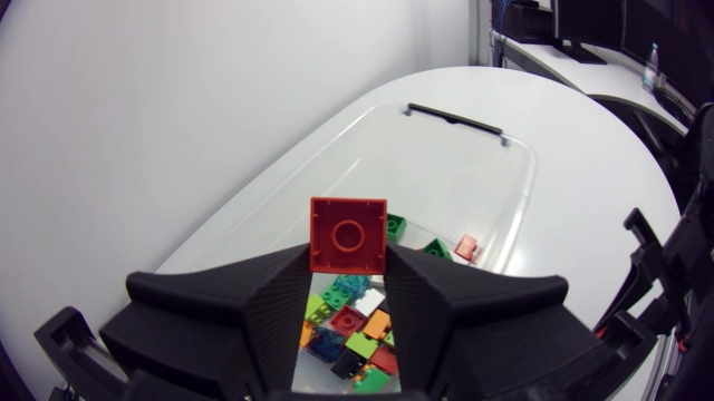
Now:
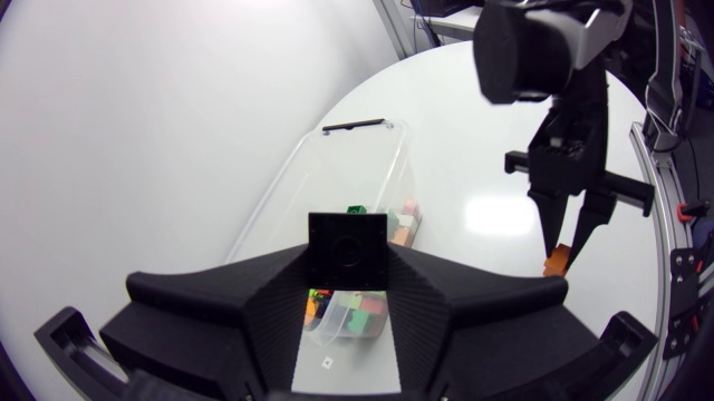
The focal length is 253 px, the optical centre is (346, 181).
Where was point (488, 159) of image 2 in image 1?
[554, 217]
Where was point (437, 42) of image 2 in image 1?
[500, 63]
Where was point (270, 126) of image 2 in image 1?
[312, 77]
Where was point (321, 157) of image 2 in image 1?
[386, 141]
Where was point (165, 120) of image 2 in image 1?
[190, 22]
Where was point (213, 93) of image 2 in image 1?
[262, 12]
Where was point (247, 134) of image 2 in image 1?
[282, 75]
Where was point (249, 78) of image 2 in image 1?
[309, 13]
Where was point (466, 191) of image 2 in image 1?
[527, 246]
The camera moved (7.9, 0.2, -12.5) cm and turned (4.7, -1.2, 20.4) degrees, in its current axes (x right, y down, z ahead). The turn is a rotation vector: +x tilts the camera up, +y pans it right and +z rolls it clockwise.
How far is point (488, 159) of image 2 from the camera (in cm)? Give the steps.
Same point in image 1: (554, 217)
Lens distortion: too large to triangulate
Depth by eye ≈ 41.8 cm
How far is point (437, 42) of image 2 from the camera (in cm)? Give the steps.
Same point in image 1: (500, 63)
Lens distortion: too large to triangulate
Depth by eye ≈ 127.3 cm
